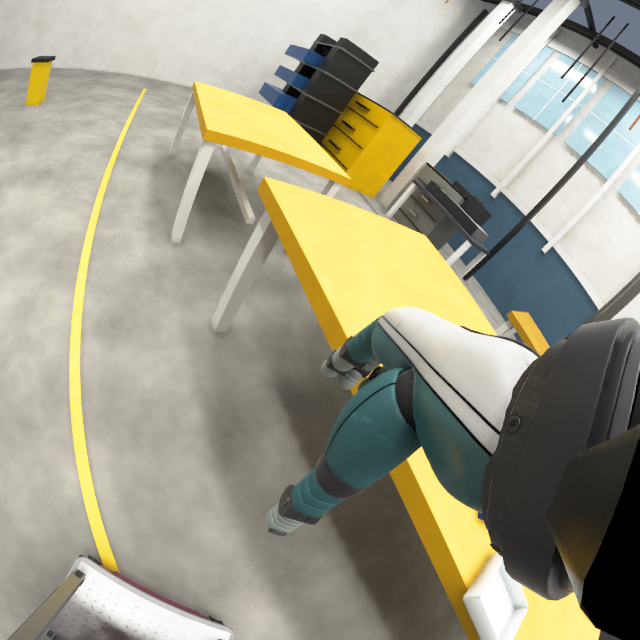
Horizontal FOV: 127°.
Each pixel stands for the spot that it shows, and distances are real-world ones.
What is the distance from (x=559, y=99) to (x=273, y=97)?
19.245 ft

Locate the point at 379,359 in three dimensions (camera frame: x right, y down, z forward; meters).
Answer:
(0.026, 0.017, 0.121)

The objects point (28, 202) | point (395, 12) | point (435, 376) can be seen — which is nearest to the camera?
point (435, 376)

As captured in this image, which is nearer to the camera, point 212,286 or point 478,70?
point 212,286

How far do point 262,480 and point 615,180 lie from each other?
6758 millimetres

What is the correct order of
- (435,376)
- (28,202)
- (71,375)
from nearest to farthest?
1. (435,376)
2. (71,375)
3. (28,202)

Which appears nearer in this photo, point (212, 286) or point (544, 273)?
point (212, 286)

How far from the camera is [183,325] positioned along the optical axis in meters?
1.282

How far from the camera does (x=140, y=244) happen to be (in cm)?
139.9

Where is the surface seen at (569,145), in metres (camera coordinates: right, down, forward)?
(4.894, -3.423, 3.373)

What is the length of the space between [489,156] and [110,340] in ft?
23.148

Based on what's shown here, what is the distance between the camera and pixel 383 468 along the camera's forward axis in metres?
0.088

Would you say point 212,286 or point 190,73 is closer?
point 212,286

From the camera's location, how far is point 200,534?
77.3 centimetres

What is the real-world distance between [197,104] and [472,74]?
748.2 centimetres

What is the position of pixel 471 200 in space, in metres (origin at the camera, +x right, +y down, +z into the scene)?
(2.179, -1.719, 3.506)

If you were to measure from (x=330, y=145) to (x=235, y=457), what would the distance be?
15.296 ft

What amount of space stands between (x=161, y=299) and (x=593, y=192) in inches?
260.53

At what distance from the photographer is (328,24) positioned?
3784mm

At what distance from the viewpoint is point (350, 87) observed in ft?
10.944

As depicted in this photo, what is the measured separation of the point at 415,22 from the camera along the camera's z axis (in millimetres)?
3966

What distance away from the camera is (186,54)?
11.275 ft

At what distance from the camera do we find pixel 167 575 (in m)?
0.605
